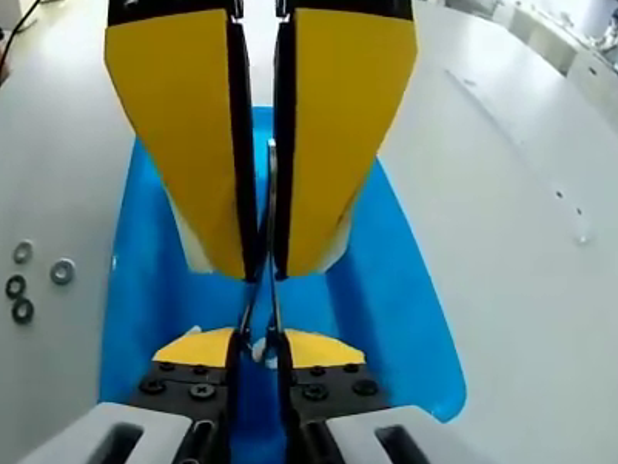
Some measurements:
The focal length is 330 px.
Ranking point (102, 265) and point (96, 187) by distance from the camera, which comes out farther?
point (96, 187)
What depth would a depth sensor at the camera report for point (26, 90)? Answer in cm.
21.9 cm
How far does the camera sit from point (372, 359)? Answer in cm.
14.9 cm
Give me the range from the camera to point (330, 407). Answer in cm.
6.9 cm
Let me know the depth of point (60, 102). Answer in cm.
21.6 cm
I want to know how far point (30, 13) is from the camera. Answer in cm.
22.9 cm
